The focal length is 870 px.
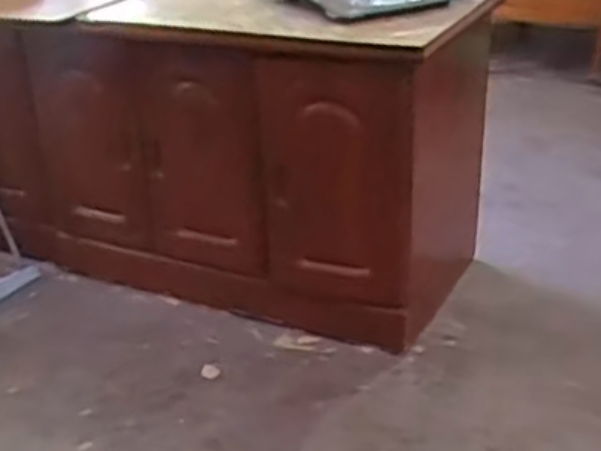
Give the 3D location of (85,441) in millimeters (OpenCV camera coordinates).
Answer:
(-419, 422, 1684)

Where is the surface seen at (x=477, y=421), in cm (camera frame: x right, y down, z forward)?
(35.0, 38.9, 172.3)

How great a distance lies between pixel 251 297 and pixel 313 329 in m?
0.16

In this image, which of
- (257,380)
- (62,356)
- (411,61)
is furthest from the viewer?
(62,356)

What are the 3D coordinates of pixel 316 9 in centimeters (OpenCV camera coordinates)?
(3.1, -43.2, 176.9)

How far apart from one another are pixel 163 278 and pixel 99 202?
253 mm

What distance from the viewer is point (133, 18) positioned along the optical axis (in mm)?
1869

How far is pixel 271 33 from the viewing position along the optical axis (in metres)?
1.70

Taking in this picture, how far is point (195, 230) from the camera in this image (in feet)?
6.96

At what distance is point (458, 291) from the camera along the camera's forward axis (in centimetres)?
215.4

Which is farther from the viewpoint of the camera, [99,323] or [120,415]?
[99,323]

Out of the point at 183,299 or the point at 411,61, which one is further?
the point at 183,299

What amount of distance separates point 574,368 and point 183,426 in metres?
0.86

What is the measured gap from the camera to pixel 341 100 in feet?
5.71

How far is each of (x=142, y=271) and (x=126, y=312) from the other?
17.1cm

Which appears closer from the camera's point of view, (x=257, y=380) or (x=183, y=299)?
(x=257, y=380)

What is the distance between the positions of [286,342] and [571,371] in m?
0.63

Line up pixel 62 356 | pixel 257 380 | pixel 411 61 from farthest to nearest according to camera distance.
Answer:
pixel 62 356 > pixel 257 380 > pixel 411 61

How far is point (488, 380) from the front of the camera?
1.87 meters

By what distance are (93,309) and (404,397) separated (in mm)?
802

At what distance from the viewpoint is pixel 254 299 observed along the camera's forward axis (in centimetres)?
202.6

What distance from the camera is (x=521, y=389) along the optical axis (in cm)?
185.1

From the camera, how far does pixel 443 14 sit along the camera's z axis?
1759 millimetres
